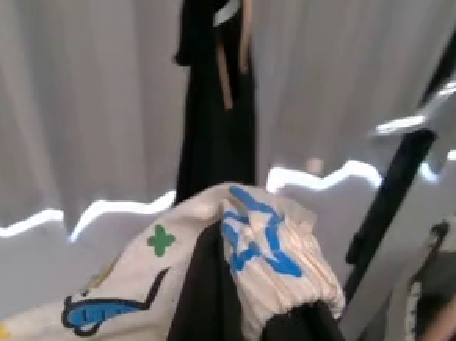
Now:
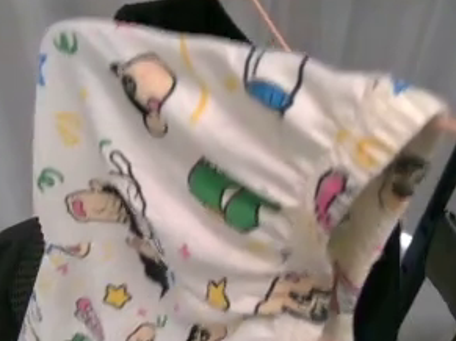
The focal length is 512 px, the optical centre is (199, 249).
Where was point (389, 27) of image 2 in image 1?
out of view
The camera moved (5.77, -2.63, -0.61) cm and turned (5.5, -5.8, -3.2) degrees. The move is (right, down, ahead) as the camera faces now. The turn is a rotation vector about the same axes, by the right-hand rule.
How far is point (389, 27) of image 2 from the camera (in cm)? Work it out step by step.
In image 1: out of view, so can't triangulate
Depth by eye ≈ 113.0 cm
